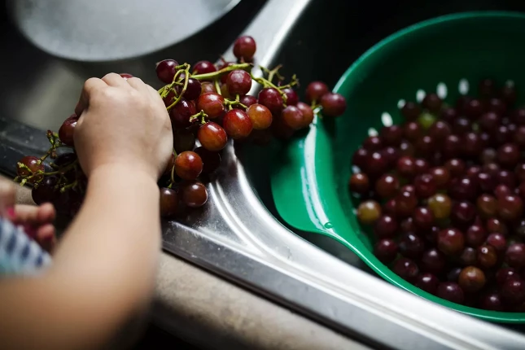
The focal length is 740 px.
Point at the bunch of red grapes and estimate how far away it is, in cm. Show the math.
Pixel: (194, 121)
Edge pixels: (20, 182), (321, 82)
Size in pixels = sqrt((321 - 20)^2 + (182 - 82)^2) = 317 px
Actual size: about 21.0 cm
Depth = focal length * actual size / size in pixels = 740 * 21.0 / 317 = 49.0 cm
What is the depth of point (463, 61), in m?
0.658
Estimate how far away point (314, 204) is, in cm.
53.6
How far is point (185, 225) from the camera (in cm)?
46.8
